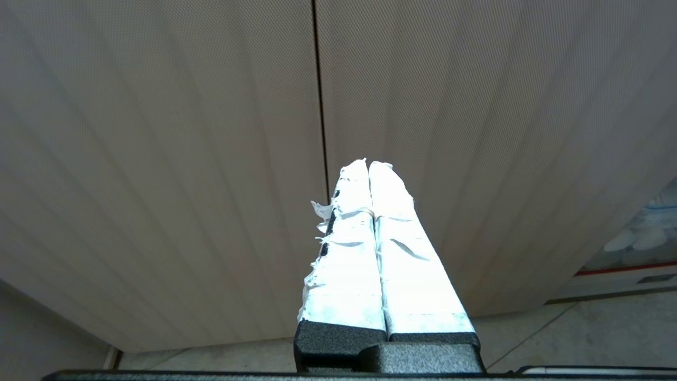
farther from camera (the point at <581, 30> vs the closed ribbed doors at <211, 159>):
the closed ribbed doors at <211, 159>
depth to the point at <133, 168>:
12.4 inches
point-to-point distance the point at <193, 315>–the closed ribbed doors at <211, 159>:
14.7 inches
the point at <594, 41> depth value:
10.5 inches
